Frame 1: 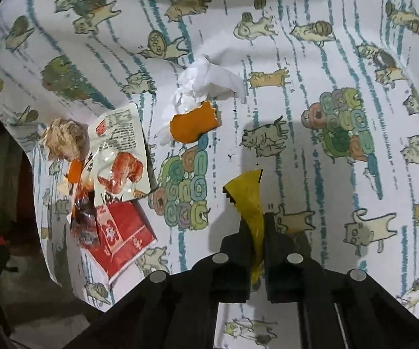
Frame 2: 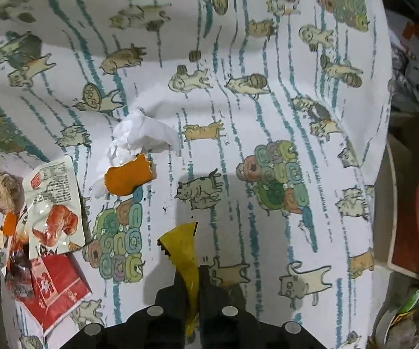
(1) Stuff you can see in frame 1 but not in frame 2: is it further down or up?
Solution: down
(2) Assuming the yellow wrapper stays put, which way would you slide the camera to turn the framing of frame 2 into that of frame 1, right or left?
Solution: left
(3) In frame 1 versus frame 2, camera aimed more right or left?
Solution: left
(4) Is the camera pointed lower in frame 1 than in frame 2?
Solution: yes
